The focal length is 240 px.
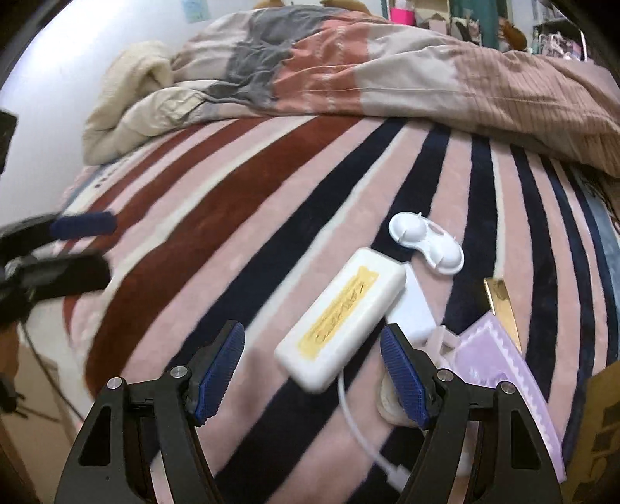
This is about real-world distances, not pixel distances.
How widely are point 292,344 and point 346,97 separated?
36.1cm

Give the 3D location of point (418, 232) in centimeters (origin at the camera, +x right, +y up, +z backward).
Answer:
(7.7, 2.2, -15.6)

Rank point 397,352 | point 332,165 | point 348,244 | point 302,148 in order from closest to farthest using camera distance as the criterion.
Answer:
point 397,352 < point 348,244 < point 332,165 < point 302,148

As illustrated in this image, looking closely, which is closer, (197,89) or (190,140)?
(190,140)

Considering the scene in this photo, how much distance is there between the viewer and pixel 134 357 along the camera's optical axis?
0.134m

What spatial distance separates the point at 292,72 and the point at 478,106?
30.9 cm

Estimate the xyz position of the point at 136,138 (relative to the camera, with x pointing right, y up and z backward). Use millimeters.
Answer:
(-418, 306, -407)

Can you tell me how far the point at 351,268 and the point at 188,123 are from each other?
1.648ft

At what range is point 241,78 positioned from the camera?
374mm

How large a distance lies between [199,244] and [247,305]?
0.261 ft

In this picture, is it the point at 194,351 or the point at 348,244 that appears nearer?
the point at 194,351

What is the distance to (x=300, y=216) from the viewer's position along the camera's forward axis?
194mm

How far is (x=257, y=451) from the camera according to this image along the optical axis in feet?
0.322

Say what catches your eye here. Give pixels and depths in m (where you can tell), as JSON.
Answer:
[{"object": "blanket", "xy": [232, 240], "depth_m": 0.188}, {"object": "cream padded coat", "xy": [128, 113]}, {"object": "power bank", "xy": [341, 317], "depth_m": 0.120}]

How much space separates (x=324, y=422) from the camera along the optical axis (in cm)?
10.6

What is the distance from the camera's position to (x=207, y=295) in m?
0.160

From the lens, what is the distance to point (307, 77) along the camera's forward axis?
31.1cm

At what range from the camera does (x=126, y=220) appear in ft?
0.788
